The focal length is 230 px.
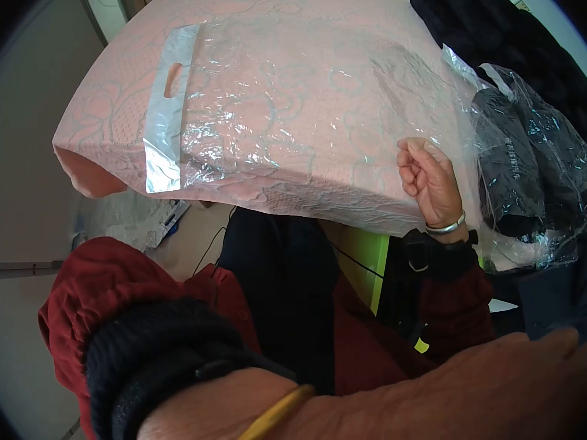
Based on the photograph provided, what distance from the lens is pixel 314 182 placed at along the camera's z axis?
0.273m

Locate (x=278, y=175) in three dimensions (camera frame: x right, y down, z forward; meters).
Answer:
(-0.018, -0.054, 0.268)

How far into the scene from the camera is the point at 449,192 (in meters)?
0.216

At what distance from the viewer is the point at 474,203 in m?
0.313

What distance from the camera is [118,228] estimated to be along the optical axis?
0.766m

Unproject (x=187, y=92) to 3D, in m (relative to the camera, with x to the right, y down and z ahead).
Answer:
(-0.138, -0.169, 0.238)

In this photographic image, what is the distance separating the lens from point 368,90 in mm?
297

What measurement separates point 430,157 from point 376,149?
7.8 centimetres

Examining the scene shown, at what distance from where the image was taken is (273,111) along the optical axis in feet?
0.847

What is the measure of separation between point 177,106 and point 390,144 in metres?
0.290

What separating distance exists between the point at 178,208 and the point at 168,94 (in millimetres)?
748

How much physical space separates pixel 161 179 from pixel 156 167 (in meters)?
0.016

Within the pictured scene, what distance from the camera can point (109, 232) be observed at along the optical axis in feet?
2.538

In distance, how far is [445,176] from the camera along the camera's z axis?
21.8cm

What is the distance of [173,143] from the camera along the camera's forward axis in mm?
226

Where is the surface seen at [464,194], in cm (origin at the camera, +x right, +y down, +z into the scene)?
(30.4, -5.0, 31.5)
